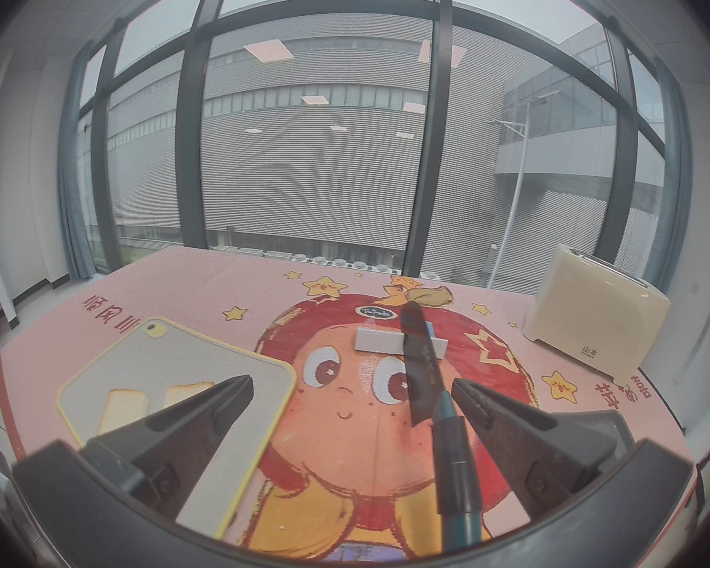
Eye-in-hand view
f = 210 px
Prompt: Please tell me the depth of point (419,260) as seen from the camera.
A. 171.8 cm
B. 106.8 cm
Response: B

Prompt: I'd like to know which is nearer the camera: point (207,131) or point (422,423).
A. point (422,423)
B. point (207,131)
Response: A

Prompt: Which of point (380,102) and the knife located at (428,372) is at the front, depth-wise?
A. the knife located at (428,372)
B. point (380,102)
Response: A

Prompt: At what distance from the camera does point (261,440) appear?
A. 14.5 cm
B. 8.6 cm
Response: A

